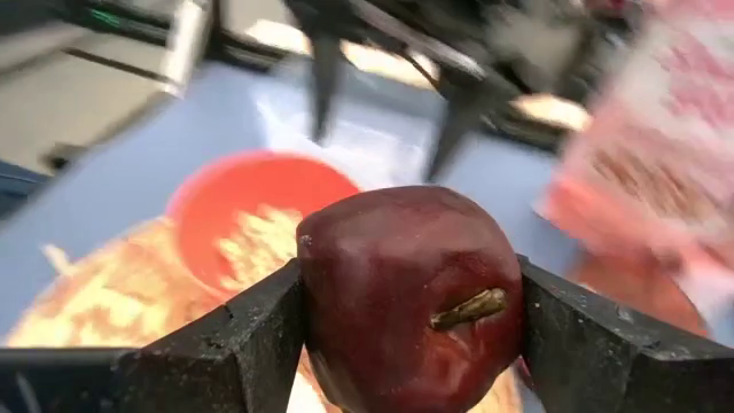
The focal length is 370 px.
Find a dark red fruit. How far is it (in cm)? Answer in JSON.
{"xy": [408, 299], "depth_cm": 7.8}
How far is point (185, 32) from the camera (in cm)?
50.0
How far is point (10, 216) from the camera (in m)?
0.328
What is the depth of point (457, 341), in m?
0.082
